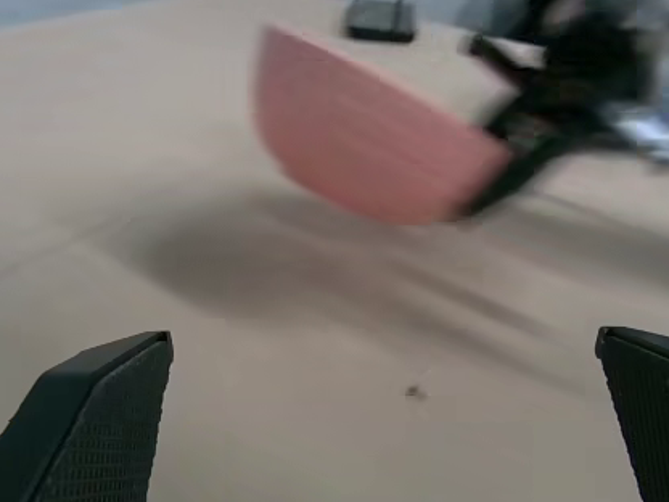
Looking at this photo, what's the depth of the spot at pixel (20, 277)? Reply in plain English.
Roughly 12.6 inches from the viewpoint.
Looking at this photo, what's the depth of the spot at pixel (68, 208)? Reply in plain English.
Roughly 15.0 inches from the viewpoint.
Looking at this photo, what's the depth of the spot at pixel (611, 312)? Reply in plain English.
Roughly 12.7 inches from the viewpoint.
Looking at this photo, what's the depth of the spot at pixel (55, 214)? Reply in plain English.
Roughly 14.7 inches from the viewpoint.
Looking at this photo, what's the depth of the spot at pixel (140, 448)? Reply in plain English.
Roughly 3.3 inches from the viewpoint.
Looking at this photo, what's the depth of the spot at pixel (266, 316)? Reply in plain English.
Roughly 11.9 inches from the viewpoint.
